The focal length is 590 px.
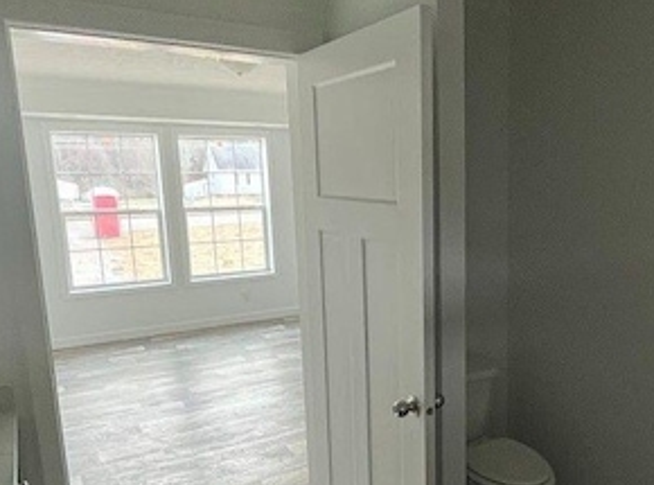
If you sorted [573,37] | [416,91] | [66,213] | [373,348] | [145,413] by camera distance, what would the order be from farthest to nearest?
1. [66,213]
2. [145,413]
3. [573,37]
4. [373,348]
5. [416,91]

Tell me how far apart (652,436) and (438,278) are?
1116 millimetres

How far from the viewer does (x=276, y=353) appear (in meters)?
5.54

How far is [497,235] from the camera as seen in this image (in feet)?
8.80

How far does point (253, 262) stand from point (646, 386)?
5.17m

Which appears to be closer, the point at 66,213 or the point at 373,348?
the point at 373,348

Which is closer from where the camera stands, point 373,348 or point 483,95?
point 373,348

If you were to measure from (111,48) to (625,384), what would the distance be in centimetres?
382

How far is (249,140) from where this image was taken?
6.68 metres

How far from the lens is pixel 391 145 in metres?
1.71

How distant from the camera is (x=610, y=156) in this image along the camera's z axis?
2.12 m

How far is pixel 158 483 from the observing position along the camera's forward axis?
3.30 metres

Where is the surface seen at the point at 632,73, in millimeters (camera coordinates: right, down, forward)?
(1122, -622, 2012)

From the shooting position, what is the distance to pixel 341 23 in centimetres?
217

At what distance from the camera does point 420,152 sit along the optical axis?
1.55 m

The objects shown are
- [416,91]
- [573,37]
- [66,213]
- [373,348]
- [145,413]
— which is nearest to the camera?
[416,91]

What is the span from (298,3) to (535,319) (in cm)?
162

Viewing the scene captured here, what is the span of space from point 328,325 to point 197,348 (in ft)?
12.6

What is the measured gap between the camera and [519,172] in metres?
2.61

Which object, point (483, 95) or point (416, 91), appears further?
point (483, 95)

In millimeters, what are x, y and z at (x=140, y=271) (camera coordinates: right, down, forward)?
(-1696, 316, 6383)

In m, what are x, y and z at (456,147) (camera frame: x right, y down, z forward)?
(0.40, -0.28, 1.74)

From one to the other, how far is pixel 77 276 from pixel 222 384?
6.98ft
